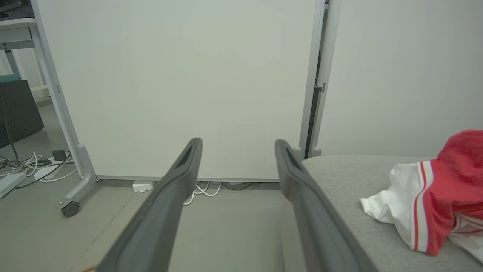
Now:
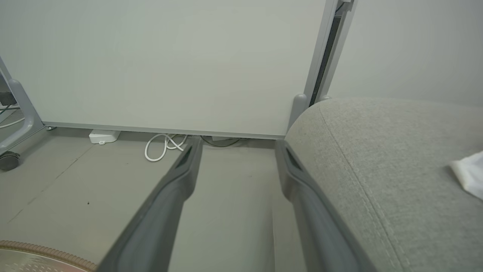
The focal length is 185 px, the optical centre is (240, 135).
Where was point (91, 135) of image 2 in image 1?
[134, 185]
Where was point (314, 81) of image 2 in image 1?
[305, 137]
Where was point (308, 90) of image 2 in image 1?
[302, 144]
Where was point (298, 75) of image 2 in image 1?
[292, 134]
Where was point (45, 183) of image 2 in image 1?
[102, 225]
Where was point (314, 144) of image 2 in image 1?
hidden
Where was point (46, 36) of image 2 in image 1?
[113, 115]
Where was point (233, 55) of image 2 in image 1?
[245, 123]
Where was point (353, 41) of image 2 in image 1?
[328, 109]
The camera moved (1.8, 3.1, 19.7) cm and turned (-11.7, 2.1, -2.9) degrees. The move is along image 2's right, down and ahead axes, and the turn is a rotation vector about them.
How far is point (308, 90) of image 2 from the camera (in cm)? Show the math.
In image 1: (302, 144)
Lens distortion: small
With the camera's turn undone = (302, 144) rotated by (11.7, -2.1, 2.9) degrees = (295, 109)
Disparity in y = 109 - 90 = 19 px
Pixels from centre = 109 - 135 = -26 px
Depth = (focal length * move down - pixels from centre * move ahead) / disparity = (185 * 3.1 - (-26) * 19.7) / 19 = (573.5 - (-512.2)) / 19 = 1085.7 / 19 = 57.1 cm
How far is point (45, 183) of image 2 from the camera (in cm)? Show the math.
In image 1: (102, 225)
Lens distortion: too large to triangulate
Estimated depth ≈ 53.4 cm
